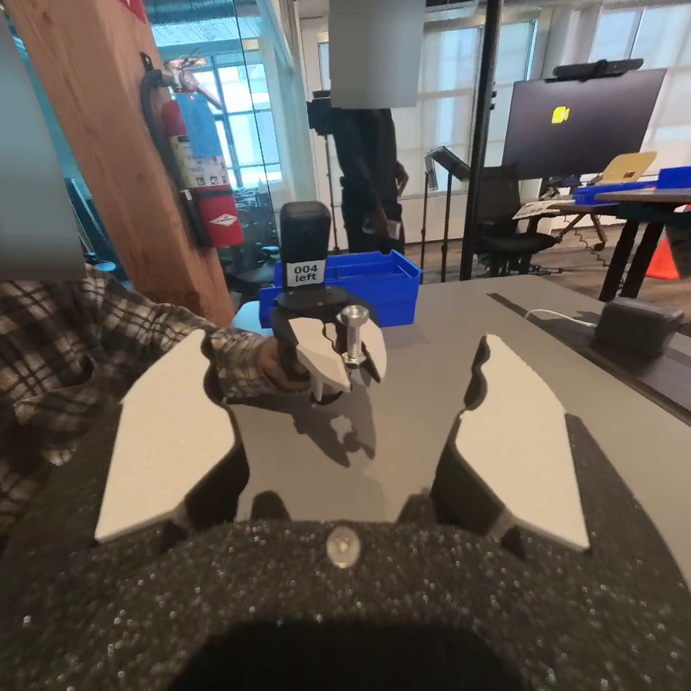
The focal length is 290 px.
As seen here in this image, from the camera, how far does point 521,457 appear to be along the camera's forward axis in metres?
0.069

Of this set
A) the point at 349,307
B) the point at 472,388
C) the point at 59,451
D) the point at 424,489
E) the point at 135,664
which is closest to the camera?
the point at 135,664

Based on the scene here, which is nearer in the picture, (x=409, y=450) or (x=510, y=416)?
(x=510, y=416)

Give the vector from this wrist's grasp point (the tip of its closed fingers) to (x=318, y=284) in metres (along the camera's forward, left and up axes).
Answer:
(0.172, 0.029, 0.057)

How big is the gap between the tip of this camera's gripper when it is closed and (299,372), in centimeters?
12.6

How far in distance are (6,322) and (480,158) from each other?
138.5cm

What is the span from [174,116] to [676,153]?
7.624m

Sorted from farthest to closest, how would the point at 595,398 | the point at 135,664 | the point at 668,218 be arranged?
the point at 668,218, the point at 595,398, the point at 135,664

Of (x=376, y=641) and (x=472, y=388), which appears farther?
(x=472, y=388)

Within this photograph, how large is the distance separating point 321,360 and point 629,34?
23.235ft

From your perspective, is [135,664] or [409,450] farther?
[409,450]

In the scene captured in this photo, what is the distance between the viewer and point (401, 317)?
1.795 ft

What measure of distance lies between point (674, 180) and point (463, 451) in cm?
268.5

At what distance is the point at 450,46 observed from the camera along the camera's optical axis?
4.142m

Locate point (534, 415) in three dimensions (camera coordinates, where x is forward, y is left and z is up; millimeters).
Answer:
(80, -52, -19)

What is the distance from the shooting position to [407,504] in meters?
0.222

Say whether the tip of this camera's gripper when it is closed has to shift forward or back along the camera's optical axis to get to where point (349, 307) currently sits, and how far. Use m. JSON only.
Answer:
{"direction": "forward", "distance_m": 0.055}

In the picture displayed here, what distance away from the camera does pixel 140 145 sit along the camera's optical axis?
605mm

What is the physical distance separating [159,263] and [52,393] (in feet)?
1.777

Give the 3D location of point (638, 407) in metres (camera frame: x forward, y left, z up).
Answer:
(0.319, -0.323, -0.069)

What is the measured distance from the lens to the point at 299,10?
144.05 inches

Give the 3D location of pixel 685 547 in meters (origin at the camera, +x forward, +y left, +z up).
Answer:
(0.201, -0.236, -0.140)

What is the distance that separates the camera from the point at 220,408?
0.262 ft

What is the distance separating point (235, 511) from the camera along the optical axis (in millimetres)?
249

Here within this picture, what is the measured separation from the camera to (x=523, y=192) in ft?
14.514

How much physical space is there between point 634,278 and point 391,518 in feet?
8.653

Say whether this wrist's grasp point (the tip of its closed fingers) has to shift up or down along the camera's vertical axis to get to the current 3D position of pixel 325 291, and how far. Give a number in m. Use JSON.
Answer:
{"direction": "up", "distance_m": 0.046}
